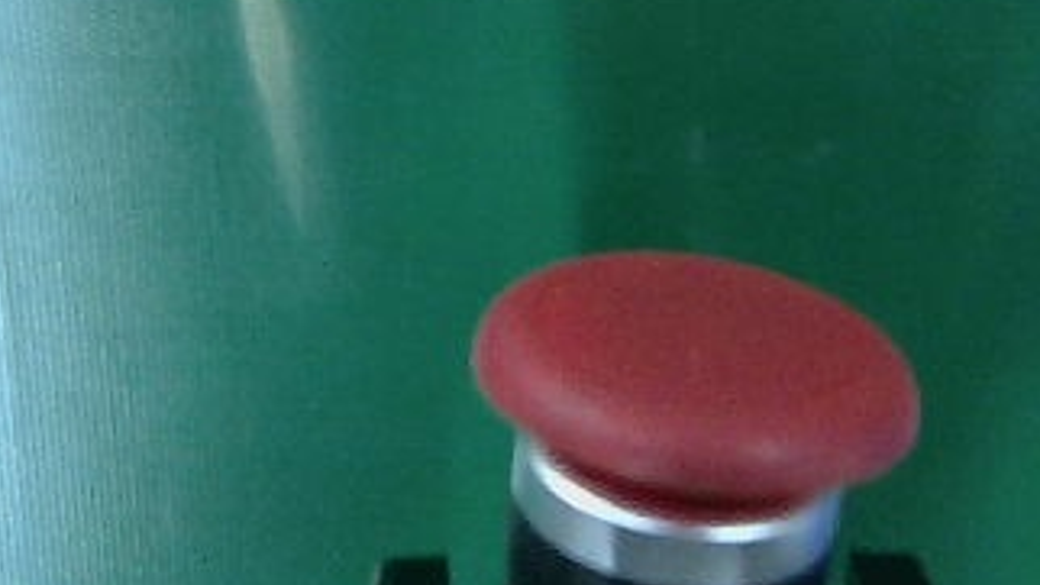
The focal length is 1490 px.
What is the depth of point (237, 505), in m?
0.196
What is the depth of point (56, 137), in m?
0.186
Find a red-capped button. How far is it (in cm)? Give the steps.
Position in the image: (705, 389)
Edges: (482, 386), (915, 386)
Size in pixels = 915 - 482 = 433 px
Physical size ≈ 4.2 cm
Depth = focal length * physical size / size in pixels = 1490 * 4.2 / 433 = 14.5 cm
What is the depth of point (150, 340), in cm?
19.1
